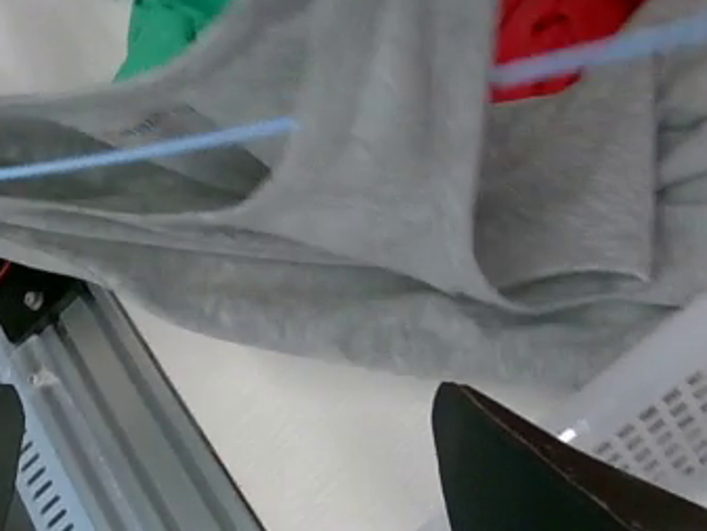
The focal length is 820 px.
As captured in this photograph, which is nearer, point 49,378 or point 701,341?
point 701,341

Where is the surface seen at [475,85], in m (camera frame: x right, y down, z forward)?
(0.030, -0.046, 0.220)

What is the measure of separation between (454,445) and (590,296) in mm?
224

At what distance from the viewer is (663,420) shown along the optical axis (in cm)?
32.4

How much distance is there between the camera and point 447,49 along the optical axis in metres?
0.211

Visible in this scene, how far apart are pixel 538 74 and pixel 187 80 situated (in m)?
0.210

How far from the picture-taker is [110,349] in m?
0.521

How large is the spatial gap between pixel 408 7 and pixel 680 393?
0.621 ft

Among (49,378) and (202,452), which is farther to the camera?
(49,378)

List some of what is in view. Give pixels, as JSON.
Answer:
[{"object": "hanger", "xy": [93, 162]}]

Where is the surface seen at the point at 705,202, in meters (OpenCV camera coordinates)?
(0.138, -0.024, 0.349)

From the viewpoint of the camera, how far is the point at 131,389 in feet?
1.657

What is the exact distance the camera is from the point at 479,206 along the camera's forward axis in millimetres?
380

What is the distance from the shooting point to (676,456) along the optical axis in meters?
0.351

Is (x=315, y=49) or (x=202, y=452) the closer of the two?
(x=315, y=49)

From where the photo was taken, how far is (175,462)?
476 mm

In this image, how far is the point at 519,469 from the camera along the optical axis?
10.9cm

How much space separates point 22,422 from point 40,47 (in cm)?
57.8
